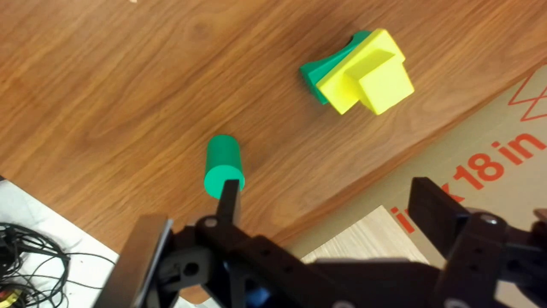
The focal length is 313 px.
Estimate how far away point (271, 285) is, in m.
0.08
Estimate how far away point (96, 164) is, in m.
0.27
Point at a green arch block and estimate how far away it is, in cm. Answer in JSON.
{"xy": [318, 71], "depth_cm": 23.8}
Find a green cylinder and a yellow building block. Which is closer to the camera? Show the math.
Green cylinder: at (223, 155), depth ~ 24.2 cm
Yellow building block: at (386, 87), depth ~ 20.5 cm
Depths: 20.5 < 24.2
Answer: yellow building block
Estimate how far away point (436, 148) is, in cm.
30.9
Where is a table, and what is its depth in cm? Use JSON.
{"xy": [128, 98], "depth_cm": 25.4}
